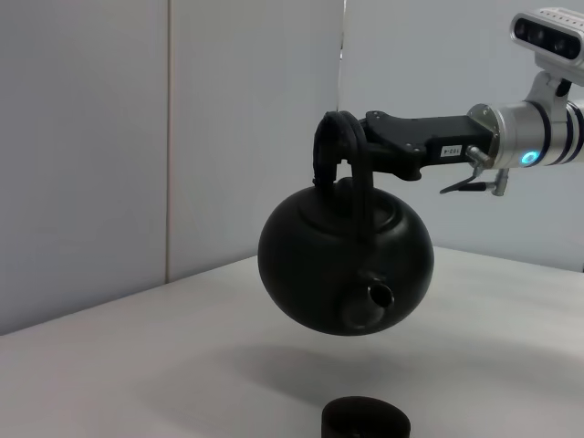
Is the camera more than 30cm away from the spot at (x=187, y=148)? (yes/no) yes
Work out whether the teacup located at (x=365, y=421) or the spot at (x=106, y=51) is the more distant one. Reply in plain English. Of the teacup located at (x=365, y=421) and the spot at (x=106, y=51), the one sitting further away is the spot at (x=106, y=51).
What distance separates the teapot located at (x=346, y=265) from the camera? Reply in plain English. The distance between the lens and the teapot located at (x=346, y=265) is 34.8cm.
need distance the spot at (x=155, y=132) to the teacup located at (x=365, y=421)
Reply in plain English. In the real scene, the spot at (x=155, y=132) and the teacup located at (x=365, y=421) are separated by 38.0cm, point to point.
Which of the spot at (x=308, y=337) and the spot at (x=100, y=395) is the camera farther from? Reply in plain English. Checking the spot at (x=308, y=337) against the spot at (x=100, y=395), the farther from the camera turns out to be the spot at (x=308, y=337).
